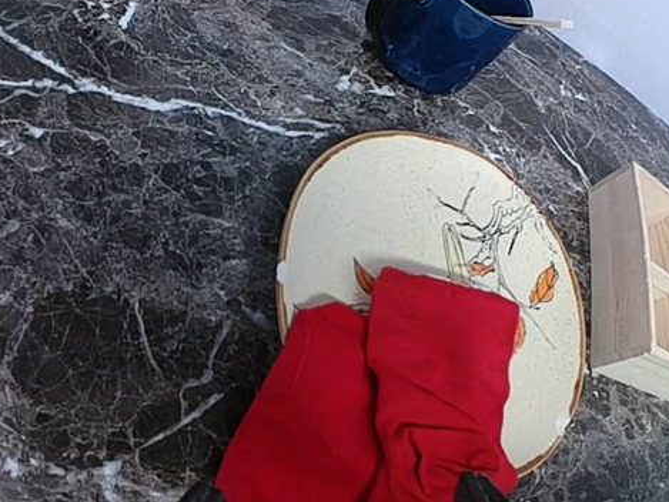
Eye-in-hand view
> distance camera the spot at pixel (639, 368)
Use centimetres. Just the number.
28.4
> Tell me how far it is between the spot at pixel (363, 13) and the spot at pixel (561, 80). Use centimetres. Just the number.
22.5
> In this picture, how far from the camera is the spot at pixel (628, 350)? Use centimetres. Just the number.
27.8
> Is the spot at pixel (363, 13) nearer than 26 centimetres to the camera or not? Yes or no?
no
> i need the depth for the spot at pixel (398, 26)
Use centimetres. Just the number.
29.7
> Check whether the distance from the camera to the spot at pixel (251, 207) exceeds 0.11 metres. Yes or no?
yes
